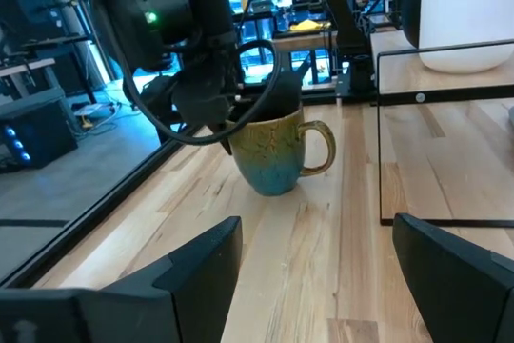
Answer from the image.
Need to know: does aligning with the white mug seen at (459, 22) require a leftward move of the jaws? nope
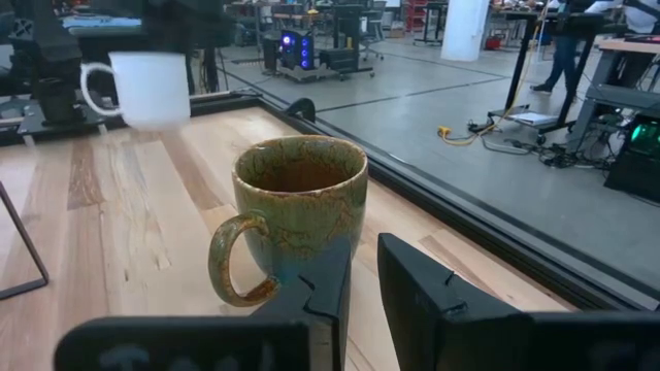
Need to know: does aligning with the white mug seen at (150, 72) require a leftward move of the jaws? yep
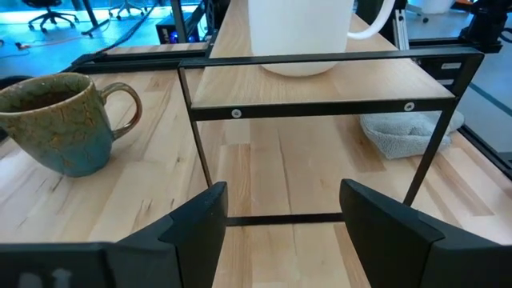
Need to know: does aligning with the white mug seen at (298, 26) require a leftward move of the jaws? nope
